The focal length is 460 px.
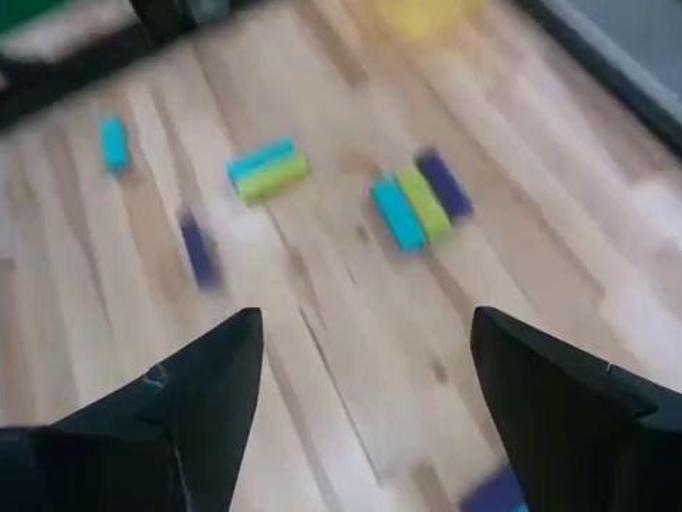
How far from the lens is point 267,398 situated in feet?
1.290

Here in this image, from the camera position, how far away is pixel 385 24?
543mm

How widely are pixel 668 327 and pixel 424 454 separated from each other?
0.213 meters

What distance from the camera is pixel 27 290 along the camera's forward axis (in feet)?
1.591

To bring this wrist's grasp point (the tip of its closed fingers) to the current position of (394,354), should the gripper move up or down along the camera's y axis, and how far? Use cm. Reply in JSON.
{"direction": "down", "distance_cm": 6.5}

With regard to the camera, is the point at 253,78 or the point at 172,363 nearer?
the point at 172,363

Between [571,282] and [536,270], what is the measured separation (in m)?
0.029

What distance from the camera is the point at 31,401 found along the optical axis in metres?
0.432

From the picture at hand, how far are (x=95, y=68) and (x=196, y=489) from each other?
0.651 metres

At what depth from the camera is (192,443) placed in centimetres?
6.3

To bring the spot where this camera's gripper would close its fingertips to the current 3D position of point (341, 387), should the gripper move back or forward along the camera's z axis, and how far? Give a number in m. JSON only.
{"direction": "forward", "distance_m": 0.277}

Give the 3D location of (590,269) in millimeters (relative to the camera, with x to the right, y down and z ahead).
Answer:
(209, 11, 387)

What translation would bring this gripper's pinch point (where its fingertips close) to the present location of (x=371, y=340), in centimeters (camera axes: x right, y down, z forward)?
(1.7, 5.4, 28.8)

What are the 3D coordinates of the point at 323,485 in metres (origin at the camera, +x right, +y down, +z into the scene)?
(-0.014, 0.179, 0.359)

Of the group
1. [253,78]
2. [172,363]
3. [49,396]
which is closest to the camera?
[172,363]

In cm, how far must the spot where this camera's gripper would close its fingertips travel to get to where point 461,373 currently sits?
28.9

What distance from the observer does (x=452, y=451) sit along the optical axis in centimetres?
35.2

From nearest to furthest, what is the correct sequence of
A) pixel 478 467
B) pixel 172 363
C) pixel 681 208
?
pixel 172 363, pixel 478 467, pixel 681 208

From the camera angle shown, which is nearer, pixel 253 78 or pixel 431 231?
pixel 431 231

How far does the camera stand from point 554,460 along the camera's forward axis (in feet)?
0.251

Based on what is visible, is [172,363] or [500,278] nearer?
[172,363]

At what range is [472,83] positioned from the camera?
1.596 ft

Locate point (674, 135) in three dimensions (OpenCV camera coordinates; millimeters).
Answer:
(296, -107, 409)

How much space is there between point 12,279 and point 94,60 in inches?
11.50

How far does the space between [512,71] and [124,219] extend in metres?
0.443

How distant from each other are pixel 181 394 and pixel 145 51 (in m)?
0.651

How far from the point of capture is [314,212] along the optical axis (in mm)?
459
